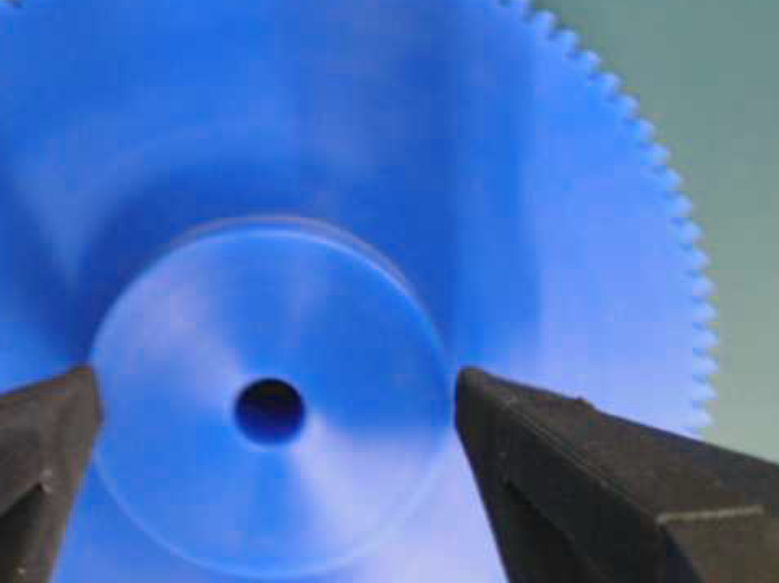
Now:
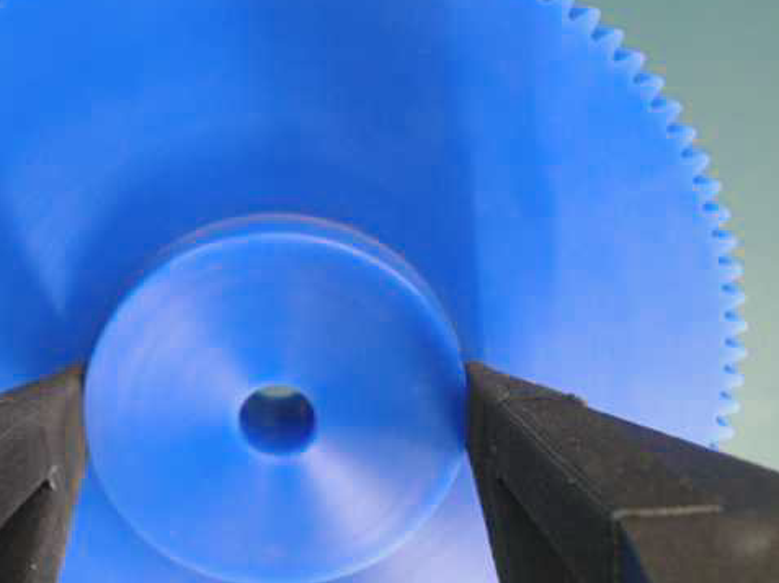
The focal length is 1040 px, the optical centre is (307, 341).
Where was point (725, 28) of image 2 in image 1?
out of view
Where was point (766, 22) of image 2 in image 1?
out of view
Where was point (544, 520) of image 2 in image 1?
on the gripper
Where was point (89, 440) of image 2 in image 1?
moved
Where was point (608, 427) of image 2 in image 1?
on the gripper
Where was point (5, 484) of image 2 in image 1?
on the gripper
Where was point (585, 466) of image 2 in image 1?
on the gripper
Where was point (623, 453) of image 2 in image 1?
on the gripper
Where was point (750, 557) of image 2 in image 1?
on the gripper
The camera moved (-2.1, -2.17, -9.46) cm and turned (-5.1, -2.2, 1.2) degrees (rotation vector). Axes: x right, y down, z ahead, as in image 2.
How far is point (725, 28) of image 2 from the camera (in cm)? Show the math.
Same point in image 1: out of view, so can't triangulate
Depth ≈ 25.9 cm
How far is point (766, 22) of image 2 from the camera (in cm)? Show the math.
Same point in image 1: out of view, so can't triangulate
Depth ≈ 25.8 cm
